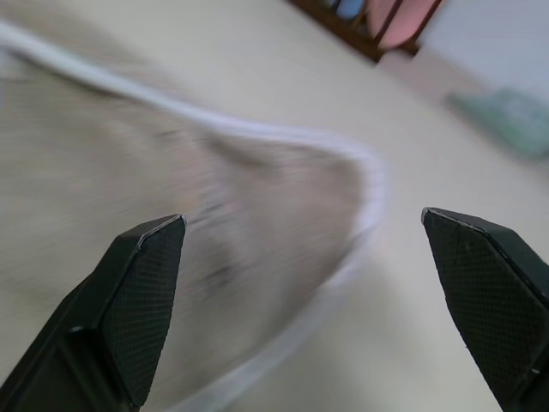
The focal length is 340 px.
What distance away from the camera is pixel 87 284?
6.4 centimetres

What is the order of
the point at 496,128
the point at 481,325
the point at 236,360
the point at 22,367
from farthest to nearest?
the point at 496,128 → the point at 236,360 → the point at 481,325 → the point at 22,367

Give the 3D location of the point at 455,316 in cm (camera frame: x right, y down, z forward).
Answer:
(4.7, 2.8, 8.5)

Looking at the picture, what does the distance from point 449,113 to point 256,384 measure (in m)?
0.40

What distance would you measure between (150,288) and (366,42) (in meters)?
0.47

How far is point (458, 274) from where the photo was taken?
0.278ft

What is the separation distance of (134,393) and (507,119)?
46.4 centimetres

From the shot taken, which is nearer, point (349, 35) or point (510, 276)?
point (510, 276)

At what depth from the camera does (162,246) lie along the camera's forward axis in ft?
0.28

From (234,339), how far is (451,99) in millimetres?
409

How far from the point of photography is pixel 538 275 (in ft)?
0.21

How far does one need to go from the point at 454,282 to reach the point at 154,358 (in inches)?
2.98

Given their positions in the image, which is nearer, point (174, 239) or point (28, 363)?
point (28, 363)

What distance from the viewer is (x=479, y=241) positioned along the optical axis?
76mm

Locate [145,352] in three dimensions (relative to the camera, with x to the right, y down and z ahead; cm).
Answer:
(-2.7, 3.1, 7.1)

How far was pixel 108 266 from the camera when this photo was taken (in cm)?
6.8

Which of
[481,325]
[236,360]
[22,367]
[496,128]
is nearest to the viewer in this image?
[22,367]

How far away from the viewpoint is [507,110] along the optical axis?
1.326 ft

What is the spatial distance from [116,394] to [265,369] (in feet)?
0.24

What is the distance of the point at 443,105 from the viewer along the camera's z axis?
41.1 cm

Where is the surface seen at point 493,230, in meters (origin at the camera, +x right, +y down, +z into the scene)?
(0.050, 0.006, 0.076)

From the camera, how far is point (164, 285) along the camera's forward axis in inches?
3.30

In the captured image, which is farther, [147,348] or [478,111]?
[478,111]
